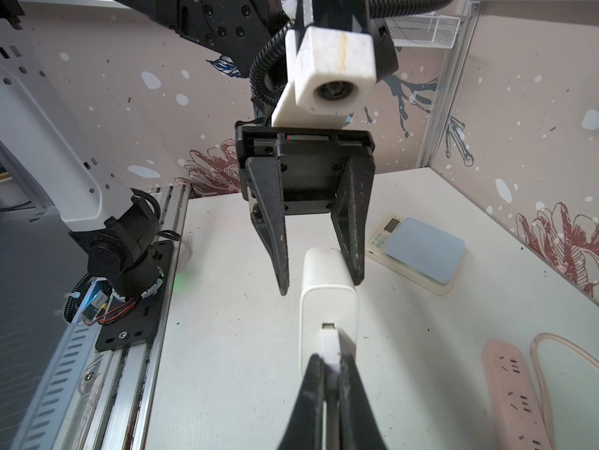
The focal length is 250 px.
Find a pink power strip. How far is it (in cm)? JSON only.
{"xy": [518, 417], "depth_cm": 29.0}
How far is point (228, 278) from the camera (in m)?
0.454
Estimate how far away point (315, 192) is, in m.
0.211
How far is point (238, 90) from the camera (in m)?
0.587
